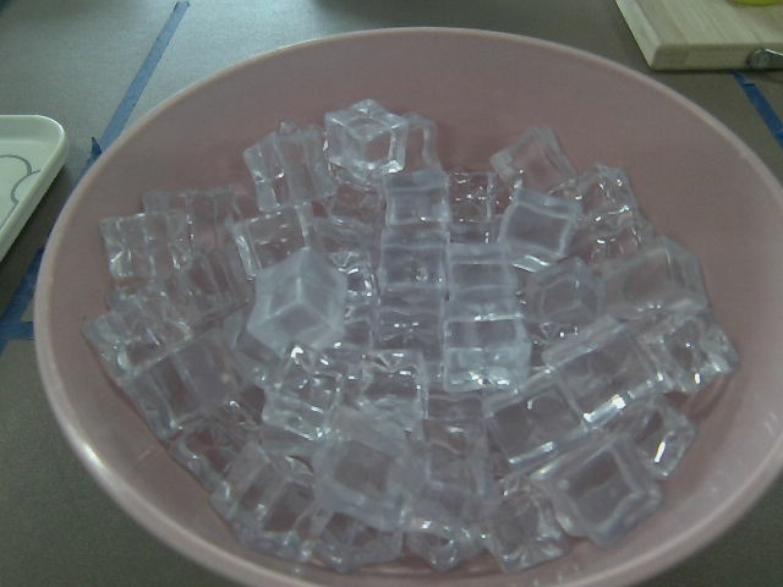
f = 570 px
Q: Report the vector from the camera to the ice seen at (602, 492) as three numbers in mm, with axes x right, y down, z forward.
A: (54, 50, 147)
